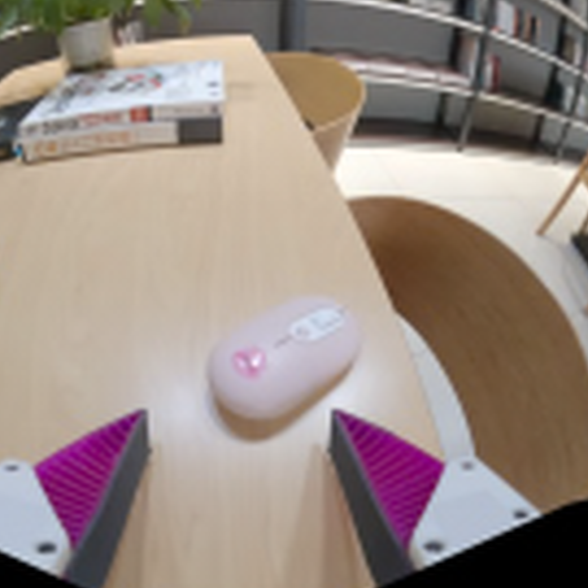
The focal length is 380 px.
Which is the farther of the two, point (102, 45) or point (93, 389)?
point (102, 45)

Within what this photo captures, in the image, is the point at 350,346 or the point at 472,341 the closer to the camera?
the point at 350,346

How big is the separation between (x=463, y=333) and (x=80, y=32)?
72.7 centimetres

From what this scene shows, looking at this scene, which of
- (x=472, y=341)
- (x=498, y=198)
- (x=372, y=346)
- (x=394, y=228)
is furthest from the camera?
(x=498, y=198)

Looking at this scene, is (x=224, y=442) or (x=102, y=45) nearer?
(x=224, y=442)

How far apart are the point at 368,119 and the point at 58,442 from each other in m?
2.42

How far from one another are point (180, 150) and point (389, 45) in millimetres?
2089

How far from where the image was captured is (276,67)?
2.745ft

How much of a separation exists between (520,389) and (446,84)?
209.5cm

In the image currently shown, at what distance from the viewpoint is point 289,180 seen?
1.251ft

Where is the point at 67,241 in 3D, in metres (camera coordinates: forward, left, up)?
(0.295, 0.200, 0.045)

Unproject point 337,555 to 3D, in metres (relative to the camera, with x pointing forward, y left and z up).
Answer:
(0.168, -0.030, -0.141)

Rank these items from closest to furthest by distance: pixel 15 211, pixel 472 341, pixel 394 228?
pixel 15 211
pixel 472 341
pixel 394 228

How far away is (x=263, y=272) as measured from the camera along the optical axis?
295 millimetres

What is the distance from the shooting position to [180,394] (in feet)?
0.73

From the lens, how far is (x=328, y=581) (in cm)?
15.8

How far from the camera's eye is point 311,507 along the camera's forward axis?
18.6 centimetres

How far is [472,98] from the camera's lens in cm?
188.0

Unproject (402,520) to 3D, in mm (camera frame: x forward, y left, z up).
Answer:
(86, -32, -61)

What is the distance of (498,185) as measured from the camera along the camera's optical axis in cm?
196.3

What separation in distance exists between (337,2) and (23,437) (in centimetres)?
224.9

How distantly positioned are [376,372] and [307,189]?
0.21 metres

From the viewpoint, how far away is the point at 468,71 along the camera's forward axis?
6.124 ft
